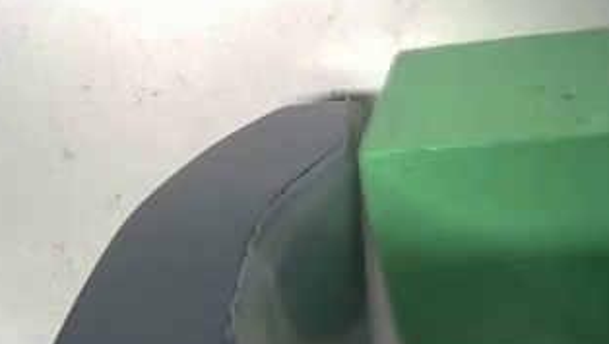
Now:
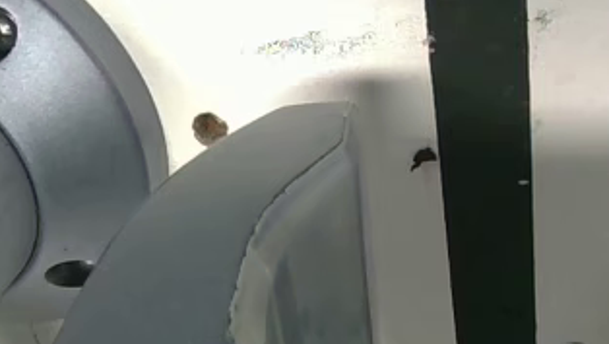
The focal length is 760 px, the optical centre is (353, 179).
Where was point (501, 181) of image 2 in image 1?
out of view
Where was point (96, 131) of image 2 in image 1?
out of view
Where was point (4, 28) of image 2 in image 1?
out of view
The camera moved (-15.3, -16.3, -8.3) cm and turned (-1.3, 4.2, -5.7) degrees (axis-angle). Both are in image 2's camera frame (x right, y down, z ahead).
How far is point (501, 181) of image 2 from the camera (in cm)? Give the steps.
Match in image 1: out of view, so can't triangulate
Estimated depth: about 16.9 cm
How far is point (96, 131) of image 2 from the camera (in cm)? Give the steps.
Match in image 1: out of view, so can't triangulate
Estimated depth: about 16.4 cm
